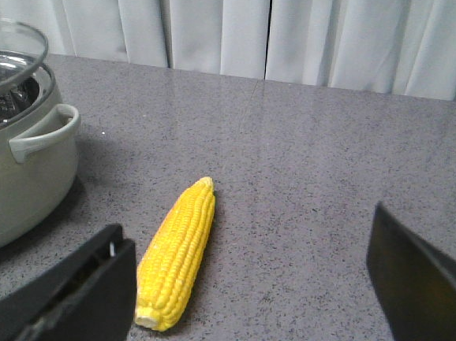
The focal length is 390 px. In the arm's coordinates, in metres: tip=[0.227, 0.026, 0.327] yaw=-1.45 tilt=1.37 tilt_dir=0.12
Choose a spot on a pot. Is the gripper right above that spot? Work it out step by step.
Pot: pixel (35, 156)
Going straight down, the gripper lands: below the image
Error right in the image ~ -0.193 m
Error up in the image ~ 0.217 m
Image right, in the arm's axes = (cos(yaw), sin(yaw)) = (cos(-1.45), sin(-1.45)) = (0.121, -0.993)
Image up, in the arm's axes = (-sin(yaw), cos(yaw)) = (0.993, 0.121)
Move = error right * image right + error up * image up = -0.193 * (0.121, -0.993) + 0.217 * (0.993, 0.121) = (0.192, 0.218) m
New position = tip + move = (0.227, 0.026) + (0.192, 0.218) = (0.419, 0.244) m
Length of the move = sqrt(0.192**2 + 0.218**2) = 0.290 m
Lined up (within 0.02 m)? 0.290 >= 0.02, so no
